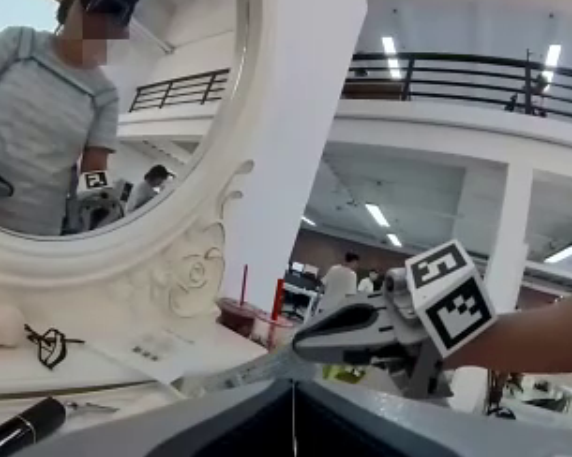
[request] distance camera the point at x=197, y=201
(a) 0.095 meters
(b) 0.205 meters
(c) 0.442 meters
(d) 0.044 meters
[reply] (c) 0.442 meters
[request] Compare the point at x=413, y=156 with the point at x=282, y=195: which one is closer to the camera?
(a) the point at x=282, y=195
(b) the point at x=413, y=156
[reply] (a) the point at x=282, y=195
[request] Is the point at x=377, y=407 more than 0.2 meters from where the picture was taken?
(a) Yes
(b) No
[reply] (b) No
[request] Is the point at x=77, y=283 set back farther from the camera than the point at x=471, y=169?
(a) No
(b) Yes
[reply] (a) No
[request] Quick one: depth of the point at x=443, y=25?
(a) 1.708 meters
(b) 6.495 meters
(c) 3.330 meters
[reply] (c) 3.330 meters
